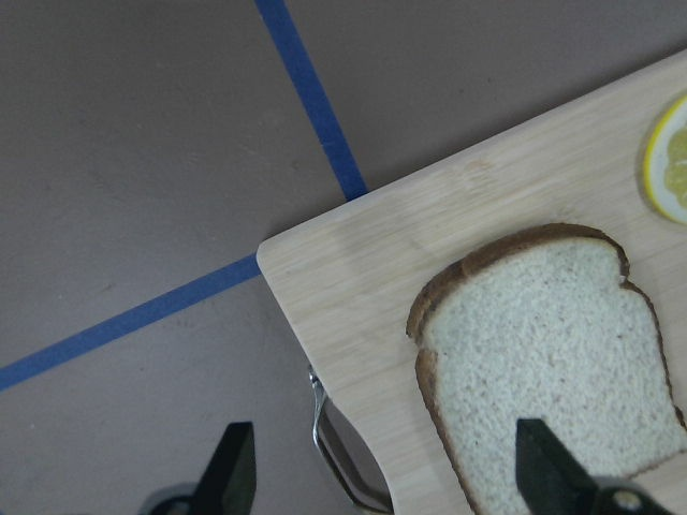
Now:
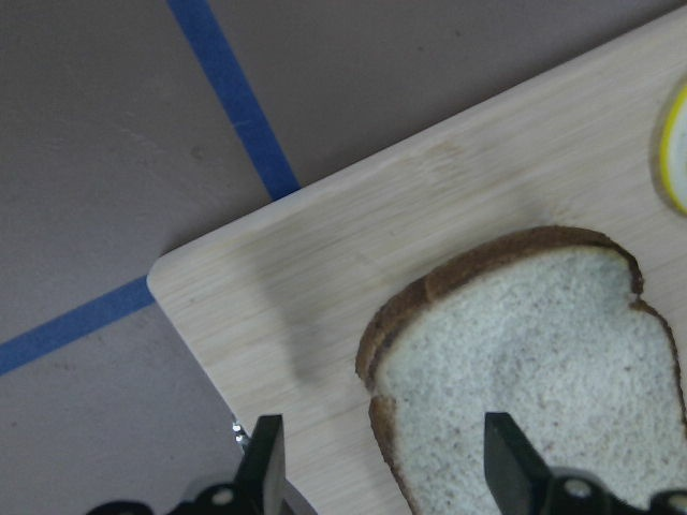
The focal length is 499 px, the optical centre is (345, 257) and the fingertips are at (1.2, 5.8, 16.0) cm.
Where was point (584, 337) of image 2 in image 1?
[584, 309]
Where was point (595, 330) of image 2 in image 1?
[592, 304]
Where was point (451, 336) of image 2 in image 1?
[481, 304]
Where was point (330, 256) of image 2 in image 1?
[390, 242]
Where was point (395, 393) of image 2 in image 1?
[437, 348]
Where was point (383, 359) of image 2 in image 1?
[429, 321]
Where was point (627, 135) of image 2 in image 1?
[617, 156]
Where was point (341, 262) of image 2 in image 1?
[399, 247]
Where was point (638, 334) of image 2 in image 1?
[627, 308]
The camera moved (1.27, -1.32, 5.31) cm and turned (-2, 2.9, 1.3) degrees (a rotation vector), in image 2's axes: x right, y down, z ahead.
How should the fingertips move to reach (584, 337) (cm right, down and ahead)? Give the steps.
In image 1: (584, 309)
Lens distortion: small
Without the rotation = (584, 309) rotated by (2, -2.9, -1.3) degrees = (554, 285)
Shift in y = 285 - 337 = -52 px
Pixels from centre = 285 - 257 = 28 px
Depth = (focal length × move down - pixels from centre × move ahead) / shift = (499 × (-1.32) - 28 × 5.31) / (-52) = (-658.68 - 148.68) / (-52) = -807.36 / (-52) = 15.5 cm
Right of the camera = (x - centre x) × depth / focal length = (584 - 345) × 15.5 / 499 = 7.4 cm
Down from the camera = (y - centre y) × depth / focal length = (337 - 257) × 15.5 / 499 = 2.5 cm
Offset = (right, down, depth) - fingertips = (7.4, 2.5, 15.5) - (1.2, 5.8, 16.0) = (6.2, -3.3, -0.5) cm
Between the fingers? no
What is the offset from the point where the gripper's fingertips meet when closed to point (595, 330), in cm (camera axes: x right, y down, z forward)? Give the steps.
In image 1: (592, 304)
Lens distortion: small
Without the rotation = (592, 304) rotated by (2, -2.9, -1.3) degrees = (562, 280)
Shift in y = 280 - 330 = -50 px
Pixels from centre = 280 - 257 = 23 px
Depth = (focal length × move down - pixels from centre × move ahead) / shift = (499 × (-1.32) - 23 × 5.31) / (-50) = (-658.68 - 122.13) / (-50) = -780.81 / (-50) = 15.6 cm
Right of the camera = (x - centre x) × depth / focal length = (595 - 345) × 15.6 / 499 = 7.8 cm
Down from the camera = (y - centre y) × depth / focal length = (330 - 257) × 15.6 / 499 = 2.3 cm
Offset = (right, down, depth) - fingertips = (7.8, 2.3, 15.6) - (1.2, 5.8, 16.0) = (6.6, -3.5, -0.4) cm
Between the fingers? no
